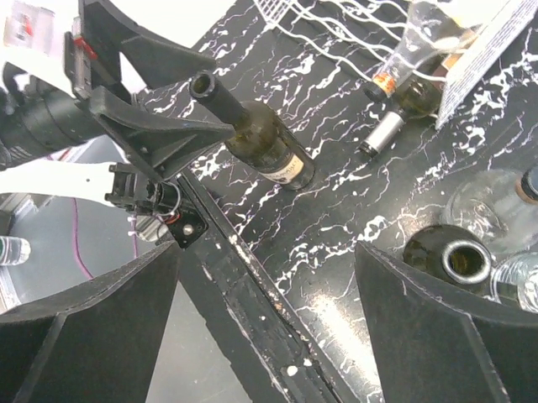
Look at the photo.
How far is the rack seen at <498, 35> from my fingertips (m)? Digits only.
Answer: 0.424
How far is the bottle seen at <262, 143> from my fingertips (m)? Digits only.
Answer: 0.246
How far is the label seen at <284, 175> from my fingertips (m)? Digits only.
Answer: 0.331
